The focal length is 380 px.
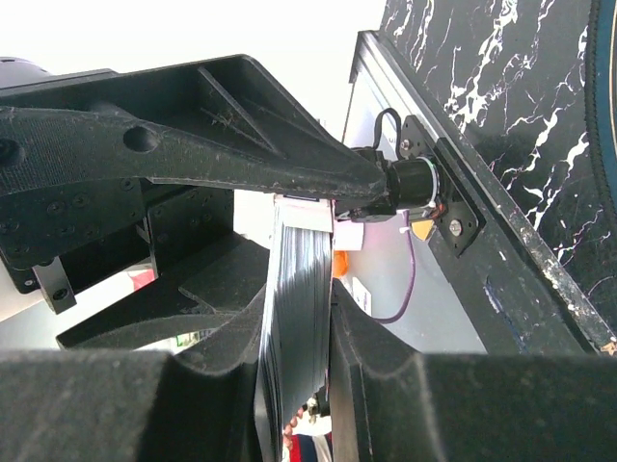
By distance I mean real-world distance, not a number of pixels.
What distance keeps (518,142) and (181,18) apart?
48.9cm

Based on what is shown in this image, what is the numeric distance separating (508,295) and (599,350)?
9.7cm

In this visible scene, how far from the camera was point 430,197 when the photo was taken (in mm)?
464

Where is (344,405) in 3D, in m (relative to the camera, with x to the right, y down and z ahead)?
(0.007, 0.031, 0.069)

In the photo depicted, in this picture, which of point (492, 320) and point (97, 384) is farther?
point (492, 320)

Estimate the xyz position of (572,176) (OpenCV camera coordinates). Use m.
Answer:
(0.207, -0.046, 0.294)

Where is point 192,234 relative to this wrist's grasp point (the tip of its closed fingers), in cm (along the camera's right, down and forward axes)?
(-5.6, -2.0, 3.6)

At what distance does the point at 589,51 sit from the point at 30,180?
337mm

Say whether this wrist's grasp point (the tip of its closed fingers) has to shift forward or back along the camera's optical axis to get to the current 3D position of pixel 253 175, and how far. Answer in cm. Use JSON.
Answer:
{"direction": "back", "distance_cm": 3.1}

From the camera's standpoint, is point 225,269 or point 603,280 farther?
point 603,280

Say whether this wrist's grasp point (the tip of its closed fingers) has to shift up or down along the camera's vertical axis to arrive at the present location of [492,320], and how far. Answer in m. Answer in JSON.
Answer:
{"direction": "down", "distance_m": 0.074}

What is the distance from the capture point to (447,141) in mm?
449

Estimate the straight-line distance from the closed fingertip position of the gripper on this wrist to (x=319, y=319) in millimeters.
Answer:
38

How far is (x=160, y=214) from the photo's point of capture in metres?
0.164

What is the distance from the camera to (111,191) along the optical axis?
14.1 centimetres

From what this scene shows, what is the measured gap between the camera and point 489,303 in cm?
41.5

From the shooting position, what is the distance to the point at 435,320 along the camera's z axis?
53.5cm

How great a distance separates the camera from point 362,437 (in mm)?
60

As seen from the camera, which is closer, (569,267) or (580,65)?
(580,65)

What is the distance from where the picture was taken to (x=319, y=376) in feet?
0.373

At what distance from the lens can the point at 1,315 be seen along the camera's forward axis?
148mm

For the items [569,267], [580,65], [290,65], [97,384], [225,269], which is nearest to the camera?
[97,384]

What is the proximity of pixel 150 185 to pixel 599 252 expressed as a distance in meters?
0.311

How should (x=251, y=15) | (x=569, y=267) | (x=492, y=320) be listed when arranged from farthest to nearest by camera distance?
(x=251, y=15) > (x=492, y=320) > (x=569, y=267)

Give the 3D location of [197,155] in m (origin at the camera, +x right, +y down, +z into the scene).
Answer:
(-0.033, -0.023, 0.111)

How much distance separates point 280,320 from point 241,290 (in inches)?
3.00

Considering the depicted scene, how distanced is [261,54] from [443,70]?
32.0 cm
